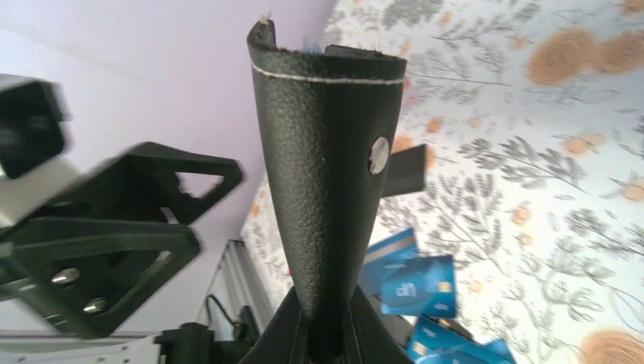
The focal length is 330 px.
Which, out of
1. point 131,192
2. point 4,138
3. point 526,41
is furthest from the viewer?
point 526,41

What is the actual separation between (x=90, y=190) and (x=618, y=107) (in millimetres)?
340

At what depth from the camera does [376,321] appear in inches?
2.67

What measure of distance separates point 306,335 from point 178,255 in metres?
0.103

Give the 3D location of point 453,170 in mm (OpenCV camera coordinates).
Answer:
(125, -14, 313)

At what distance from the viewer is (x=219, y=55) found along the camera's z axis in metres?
0.609

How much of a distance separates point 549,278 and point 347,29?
490 millimetres

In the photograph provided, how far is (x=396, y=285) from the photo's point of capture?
332mm

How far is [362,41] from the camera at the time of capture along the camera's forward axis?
512mm

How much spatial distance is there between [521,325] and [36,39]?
2.342ft

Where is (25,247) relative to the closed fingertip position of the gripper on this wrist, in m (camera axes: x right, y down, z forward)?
(-0.130, -0.007, 0.044)

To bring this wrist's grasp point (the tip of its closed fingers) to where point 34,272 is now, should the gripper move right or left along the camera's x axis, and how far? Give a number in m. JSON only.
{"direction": "left", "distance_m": 0.131}

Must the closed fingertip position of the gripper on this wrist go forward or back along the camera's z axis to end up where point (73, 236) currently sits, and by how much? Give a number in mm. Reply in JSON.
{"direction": "forward", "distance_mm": 48}

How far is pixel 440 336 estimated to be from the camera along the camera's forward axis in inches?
10.88

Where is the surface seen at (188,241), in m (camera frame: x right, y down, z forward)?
(-0.062, 0.026, 0.150)

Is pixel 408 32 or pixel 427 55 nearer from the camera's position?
pixel 427 55

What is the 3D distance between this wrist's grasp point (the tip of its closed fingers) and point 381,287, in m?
0.269

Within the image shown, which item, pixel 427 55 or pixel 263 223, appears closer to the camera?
pixel 427 55

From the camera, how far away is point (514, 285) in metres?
0.243

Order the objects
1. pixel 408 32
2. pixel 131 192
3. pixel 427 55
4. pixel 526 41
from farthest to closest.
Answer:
1. pixel 408 32
2. pixel 427 55
3. pixel 526 41
4. pixel 131 192

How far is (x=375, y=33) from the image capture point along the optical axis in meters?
0.488

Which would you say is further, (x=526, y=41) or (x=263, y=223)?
(x=263, y=223)

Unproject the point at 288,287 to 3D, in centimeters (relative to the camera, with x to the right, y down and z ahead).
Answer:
(-5.5, 16.1, 51.0)

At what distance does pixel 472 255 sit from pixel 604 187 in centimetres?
10.4

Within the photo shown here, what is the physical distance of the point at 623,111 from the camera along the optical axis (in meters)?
0.215

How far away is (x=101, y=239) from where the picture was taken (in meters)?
0.146

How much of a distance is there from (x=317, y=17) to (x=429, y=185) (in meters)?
0.486
